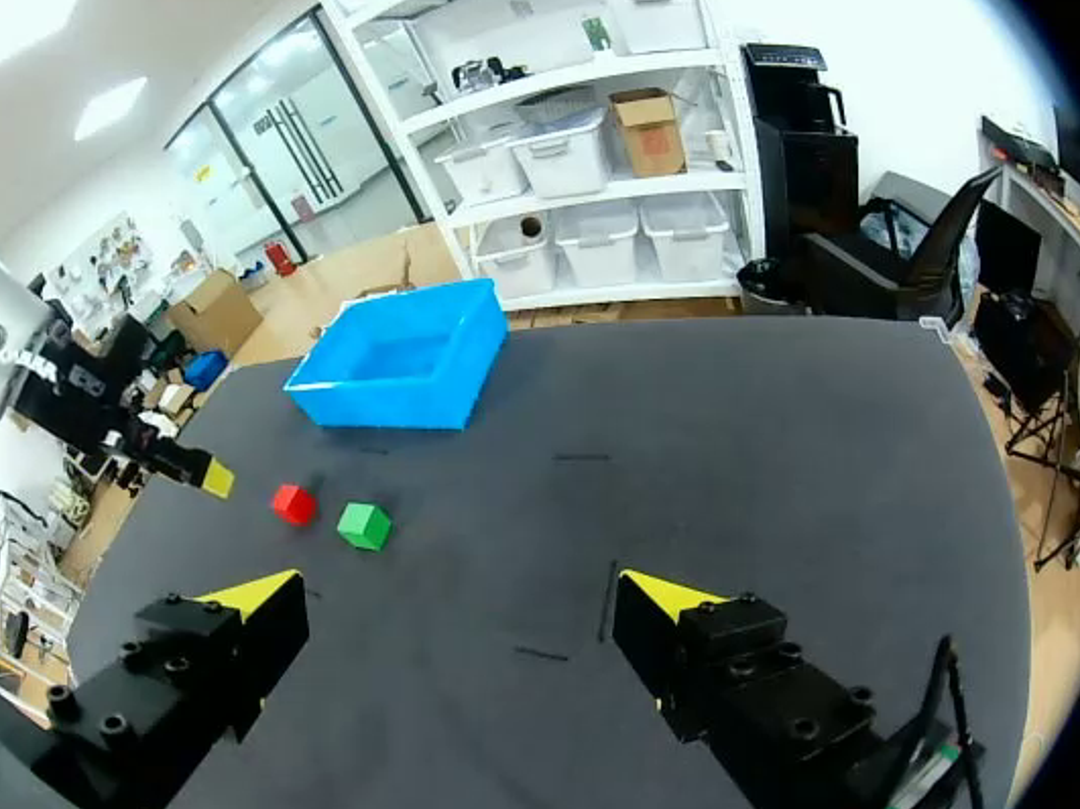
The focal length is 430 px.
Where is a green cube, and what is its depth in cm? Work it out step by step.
Location: (365, 523)
Opposite edges: (342, 515), (388, 538)
Size in the image = sqrt((388 - 342)^2 + (538 - 515)^2) = 51 px
Real size: about 4.4 cm
Distance from the camera = focal length * real size / size in the image = 430 * 4.4 / 51 = 37.1 cm
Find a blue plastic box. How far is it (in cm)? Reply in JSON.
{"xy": [401, 360], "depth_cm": 54.5}
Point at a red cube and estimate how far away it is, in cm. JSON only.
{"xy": [291, 503], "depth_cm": 40.2}
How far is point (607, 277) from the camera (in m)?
1.458
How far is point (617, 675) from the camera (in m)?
0.220
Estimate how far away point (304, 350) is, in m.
2.378
